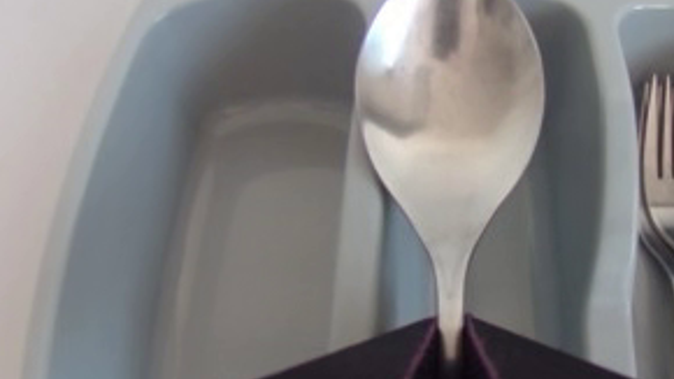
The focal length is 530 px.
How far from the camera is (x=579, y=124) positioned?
5.47 inches

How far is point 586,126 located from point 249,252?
0.378ft

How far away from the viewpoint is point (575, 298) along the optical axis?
134mm

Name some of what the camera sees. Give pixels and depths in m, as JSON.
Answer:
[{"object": "fork", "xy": [670, 196], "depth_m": 0.151}, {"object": "spoon", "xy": [449, 75], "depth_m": 0.101}, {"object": "organizer", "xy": [108, 168], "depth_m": 0.148}]

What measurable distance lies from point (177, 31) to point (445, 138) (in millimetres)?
109

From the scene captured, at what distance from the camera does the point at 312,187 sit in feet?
0.612

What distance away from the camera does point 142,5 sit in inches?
6.59

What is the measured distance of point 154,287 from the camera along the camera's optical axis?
0.171m

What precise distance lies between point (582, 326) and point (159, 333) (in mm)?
133

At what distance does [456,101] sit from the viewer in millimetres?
100

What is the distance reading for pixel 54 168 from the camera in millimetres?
218

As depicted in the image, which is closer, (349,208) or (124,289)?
(349,208)

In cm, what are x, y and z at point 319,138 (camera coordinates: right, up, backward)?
(-0.7, 1.9, -19.4)

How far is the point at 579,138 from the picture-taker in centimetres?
13.9

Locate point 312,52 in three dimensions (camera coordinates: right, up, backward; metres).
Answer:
(-0.009, 0.045, -0.173)

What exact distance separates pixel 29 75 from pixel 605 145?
28.1cm

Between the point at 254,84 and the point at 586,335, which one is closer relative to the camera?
the point at 586,335

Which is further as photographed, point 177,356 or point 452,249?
point 177,356
